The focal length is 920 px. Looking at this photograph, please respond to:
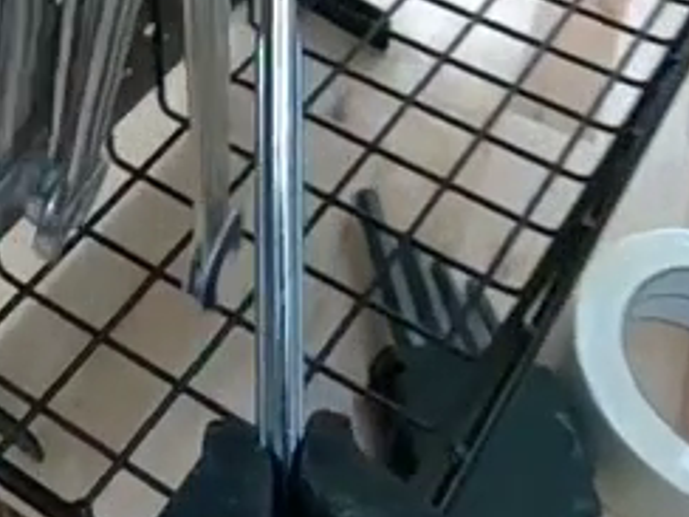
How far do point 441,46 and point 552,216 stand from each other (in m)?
0.102

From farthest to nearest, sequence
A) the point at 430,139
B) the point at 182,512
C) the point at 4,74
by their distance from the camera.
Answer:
the point at 430,139, the point at 4,74, the point at 182,512

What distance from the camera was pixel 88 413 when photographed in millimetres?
314

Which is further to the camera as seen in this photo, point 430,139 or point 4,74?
point 430,139

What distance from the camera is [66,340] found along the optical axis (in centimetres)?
32.6

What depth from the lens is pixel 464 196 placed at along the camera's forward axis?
0.405 metres

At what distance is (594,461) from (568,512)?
0.116 feet

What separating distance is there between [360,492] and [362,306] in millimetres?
273

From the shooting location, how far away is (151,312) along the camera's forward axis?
1.121 ft

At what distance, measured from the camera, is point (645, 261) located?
0.368 meters

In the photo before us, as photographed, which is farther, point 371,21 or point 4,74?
point 371,21

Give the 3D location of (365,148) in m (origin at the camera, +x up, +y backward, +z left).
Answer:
(0.047, -0.407, -0.007)

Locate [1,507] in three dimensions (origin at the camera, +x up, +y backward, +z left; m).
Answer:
(-0.080, -0.277, 0.110)

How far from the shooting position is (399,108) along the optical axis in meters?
0.428

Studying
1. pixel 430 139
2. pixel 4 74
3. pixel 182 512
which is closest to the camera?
pixel 182 512

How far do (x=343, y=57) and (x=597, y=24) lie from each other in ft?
0.475

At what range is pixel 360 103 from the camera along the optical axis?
42.5 cm

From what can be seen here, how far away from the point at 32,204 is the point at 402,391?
0.164m

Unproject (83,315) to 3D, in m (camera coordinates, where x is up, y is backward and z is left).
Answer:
(-0.021, -0.333, 0.098)

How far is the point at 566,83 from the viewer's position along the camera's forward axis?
466 millimetres

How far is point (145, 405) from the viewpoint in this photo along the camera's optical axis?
0.321 m

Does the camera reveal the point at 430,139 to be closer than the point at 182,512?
No

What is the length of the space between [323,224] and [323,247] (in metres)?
0.011
